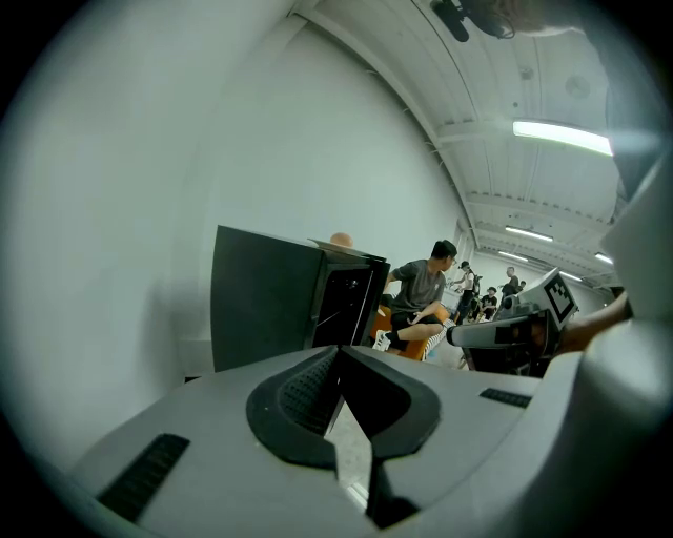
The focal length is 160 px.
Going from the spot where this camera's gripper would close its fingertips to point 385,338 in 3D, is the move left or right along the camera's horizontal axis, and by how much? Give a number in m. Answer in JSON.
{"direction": "right", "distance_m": 0.379}

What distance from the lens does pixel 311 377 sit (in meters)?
0.081

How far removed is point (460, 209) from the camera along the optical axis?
3090 millimetres

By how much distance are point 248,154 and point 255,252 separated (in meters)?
0.764

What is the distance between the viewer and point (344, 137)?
1.004m

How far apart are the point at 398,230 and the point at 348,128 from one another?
115.5 centimetres

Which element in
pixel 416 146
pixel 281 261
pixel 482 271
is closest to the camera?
pixel 281 261

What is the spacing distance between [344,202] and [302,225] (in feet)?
1.318

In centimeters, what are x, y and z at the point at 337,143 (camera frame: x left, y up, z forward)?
(0.4, 91.9, 98.6)

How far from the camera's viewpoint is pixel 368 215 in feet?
4.525

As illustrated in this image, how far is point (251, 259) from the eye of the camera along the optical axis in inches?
12.46

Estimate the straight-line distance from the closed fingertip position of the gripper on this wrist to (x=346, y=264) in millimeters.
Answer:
225

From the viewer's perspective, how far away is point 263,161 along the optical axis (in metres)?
0.750

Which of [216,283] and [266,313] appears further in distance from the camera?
[216,283]

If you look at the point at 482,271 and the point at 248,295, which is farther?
the point at 482,271

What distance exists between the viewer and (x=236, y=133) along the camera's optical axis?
60.5 cm

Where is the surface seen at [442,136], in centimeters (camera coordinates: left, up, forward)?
(-138.4, 175.9, 150.3)

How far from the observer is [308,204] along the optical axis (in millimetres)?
1006

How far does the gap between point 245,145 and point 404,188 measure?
1.594m

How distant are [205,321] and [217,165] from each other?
854 mm

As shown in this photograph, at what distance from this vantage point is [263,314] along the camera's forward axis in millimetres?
304

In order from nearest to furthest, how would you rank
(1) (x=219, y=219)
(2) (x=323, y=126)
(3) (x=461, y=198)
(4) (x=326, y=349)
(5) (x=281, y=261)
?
1. (4) (x=326, y=349)
2. (5) (x=281, y=261)
3. (1) (x=219, y=219)
4. (2) (x=323, y=126)
5. (3) (x=461, y=198)

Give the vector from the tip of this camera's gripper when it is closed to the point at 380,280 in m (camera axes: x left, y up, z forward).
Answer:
(-0.146, 0.011, 0.452)

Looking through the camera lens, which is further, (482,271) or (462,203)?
(482,271)

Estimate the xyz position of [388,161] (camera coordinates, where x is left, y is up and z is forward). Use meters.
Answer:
(-0.502, 1.060, 1.351)

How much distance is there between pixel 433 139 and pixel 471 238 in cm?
441.9

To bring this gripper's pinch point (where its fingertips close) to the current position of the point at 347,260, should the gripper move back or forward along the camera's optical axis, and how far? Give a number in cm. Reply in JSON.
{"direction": "forward", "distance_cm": 21.2}
